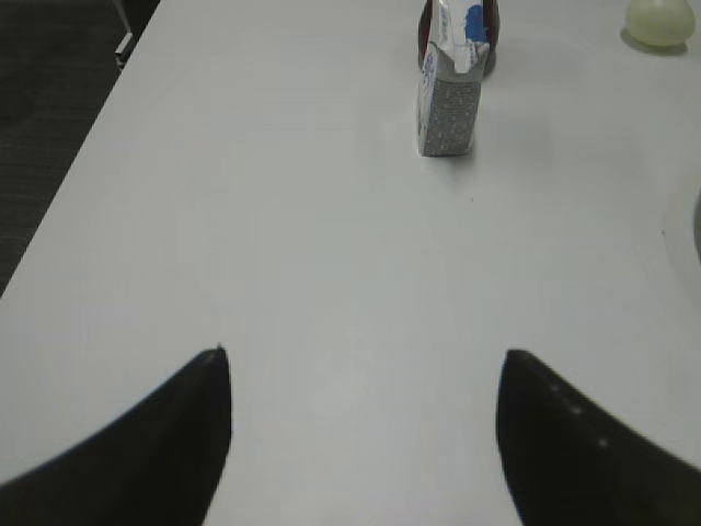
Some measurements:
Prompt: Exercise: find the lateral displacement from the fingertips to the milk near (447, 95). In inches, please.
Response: It comes to 2.4 inches right.

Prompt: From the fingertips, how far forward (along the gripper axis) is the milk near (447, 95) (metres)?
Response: It's 0.284 metres.

